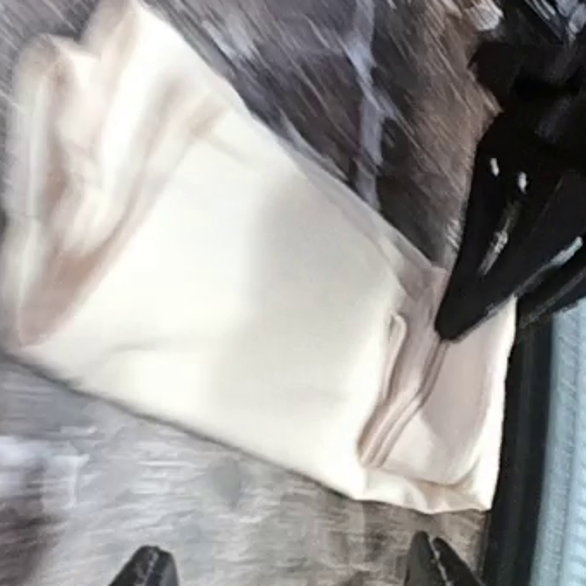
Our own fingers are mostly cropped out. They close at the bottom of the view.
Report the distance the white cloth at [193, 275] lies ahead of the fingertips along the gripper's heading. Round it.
10 centimetres
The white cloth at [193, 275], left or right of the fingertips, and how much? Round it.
Left: 3 centimetres
